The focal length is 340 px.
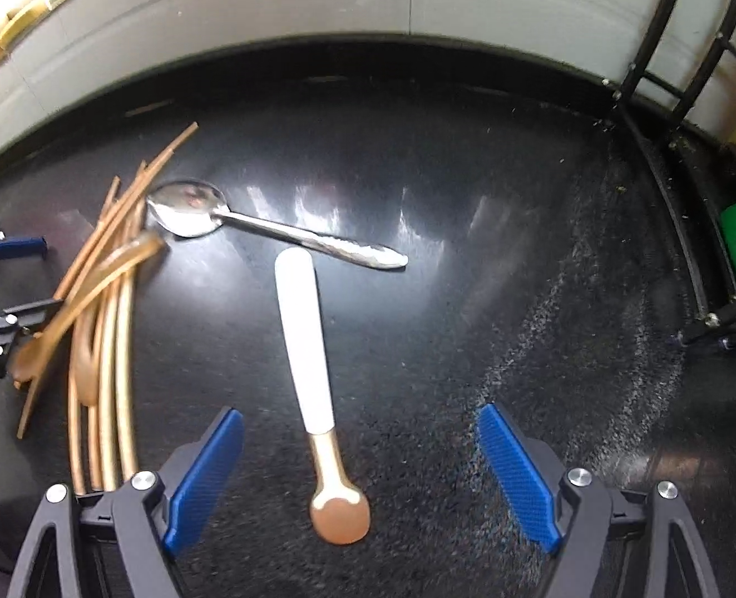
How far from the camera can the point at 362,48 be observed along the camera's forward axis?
0.738 ft

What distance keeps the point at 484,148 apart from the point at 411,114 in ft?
0.198

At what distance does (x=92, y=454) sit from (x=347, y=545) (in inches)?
5.99

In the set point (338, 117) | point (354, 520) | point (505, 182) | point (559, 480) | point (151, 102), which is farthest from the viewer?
point (151, 102)

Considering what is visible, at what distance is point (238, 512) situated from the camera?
0.130 m

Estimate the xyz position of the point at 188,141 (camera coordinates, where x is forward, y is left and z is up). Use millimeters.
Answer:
(229, 144, 130)

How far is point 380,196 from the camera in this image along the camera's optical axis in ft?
0.646

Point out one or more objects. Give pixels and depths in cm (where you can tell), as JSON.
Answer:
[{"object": "white-handled spoon", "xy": [305, 344], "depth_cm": 16.0}, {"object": "metal spoon", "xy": [224, 214], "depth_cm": 19.4}, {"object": "grey wall", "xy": [305, 5]}, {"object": "chopsticks", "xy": [105, 311], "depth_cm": 16.5}]

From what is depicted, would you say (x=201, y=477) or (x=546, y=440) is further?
(x=546, y=440)

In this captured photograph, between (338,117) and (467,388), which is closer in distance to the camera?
(467,388)

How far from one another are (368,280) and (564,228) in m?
0.131

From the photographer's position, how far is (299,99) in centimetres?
24.1

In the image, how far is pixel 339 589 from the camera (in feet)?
0.377

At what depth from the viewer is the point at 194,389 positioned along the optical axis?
15.3 cm

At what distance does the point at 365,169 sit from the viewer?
206mm

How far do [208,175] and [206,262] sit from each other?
0.074m

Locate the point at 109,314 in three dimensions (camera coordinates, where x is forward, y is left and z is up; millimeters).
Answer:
(164, 158, -6)

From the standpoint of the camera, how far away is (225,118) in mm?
237
